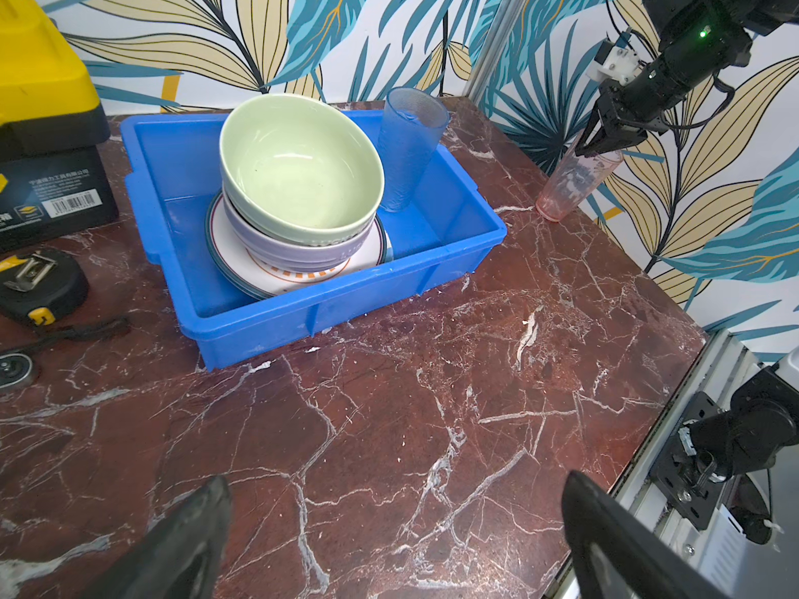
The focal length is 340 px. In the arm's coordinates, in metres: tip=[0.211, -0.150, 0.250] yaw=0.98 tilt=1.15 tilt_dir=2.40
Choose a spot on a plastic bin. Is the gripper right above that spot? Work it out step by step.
Plastic bin: at (231, 321)
Spot straight below the gripper: (297, 548)
Offset right in the image ~ -0.081 m
Offset up in the image ~ 0.125 m
Image right, in the arm's axes = (cos(yaw), sin(yaw)) = (cos(0.98), sin(0.98)) = (0.557, 0.830)
Image up, in the arm's axes = (-sin(yaw), cos(yaw)) = (-0.830, 0.557)
Move = offset right * image right + offset up * image up = -0.081 * (0.557, 0.830) + 0.125 * (-0.830, 0.557) = (-0.149, 0.002) m
New position = tip + move = (0.211, -0.150) + (-0.149, 0.002) = (0.062, -0.148) m
Distance to move = sqrt((-0.149)**2 + 0.002**2) = 0.149 m
Lined up (within 0.02 m)? 0.149 >= 0.02, so no
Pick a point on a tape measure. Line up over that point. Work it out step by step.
Tape measure: at (34, 287)
Spot straight below the gripper: (297, 548)
Offset right in the image ~ -0.249 m
Offset up in the image ~ 0.167 m
Image right, in the arm's axes = (cos(yaw), sin(yaw)) = (cos(0.98), sin(0.98)) = (0.557, 0.830)
Image up, in the arm's axes = (-sin(yaw), cos(yaw)) = (-0.830, 0.557)
Move = offset right * image right + offset up * image up = -0.249 * (0.557, 0.830) + 0.167 * (-0.830, 0.557) = (-0.277, -0.114) m
New position = tip + move = (0.211, -0.150) + (-0.277, -0.114) = (-0.066, -0.264) m
Distance to move = sqrt((-0.277)**2 + (-0.114)**2) = 0.300 m
Lined up already (within 0.02 m)? 0.300 >= 0.02, so no
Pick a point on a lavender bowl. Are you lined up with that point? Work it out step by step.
Lavender bowl: at (296, 258)
Spot straight below the gripper: (297, 548)
Offset right in the image ~ -0.045 m
Offset up in the image ~ 0.209 m
Image right, in the arm's axes = (cos(yaw), sin(yaw)) = (cos(0.98), sin(0.98)) = (0.557, 0.830)
Image up, in the arm's axes = (-sin(yaw), cos(yaw)) = (-0.830, 0.557)
Move = offset right * image right + offset up * image up = -0.045 * (0.557, 0.830) + 0.209 * (-0.830, 0.557) = (-0.199, 0.079) m
New position = tip + move = (0.211, -0.150) + (-0.199, 0.079) = (0.012, -0.071) m
Distance to move = sqrt((-0.199)**2 + 0.079**2) = 0.214 m
Lined up (within 0.02 m)? 0.214 >= 0.02, so no
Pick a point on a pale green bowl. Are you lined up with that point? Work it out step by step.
Pale green bowl: at (303, 171)
Spot straight below the gripper: (297, 548)
Offset right in the image ~ -0.058 m
Offset up in the image ~ 0.325 m
Image right, in the arm's axes = (cos(yaw), sin(yaw)) = (cos(0.98), sin(0.98)) = (0.557, 0.830)
Image up, in the arm's axes = (-sin(yaw), cos(yaw)) = (-0.830, 0.557)
Move = offset right * image right + offset up * image up = -0.058 * (0.557, 0.830) + 0.325 * (-0.830, 0.557) = (-0.302, 0.133) m
New position = tip + move = (0.211, -0.150) + (-0.302, 0.133) = (-0.091, -0.017) m
Distance to move = sqrt((-0.302)**2 + 0.133**2) = 0.330 m
Lined up (within 0.02 m)? 0.330 >= 0.02, so no
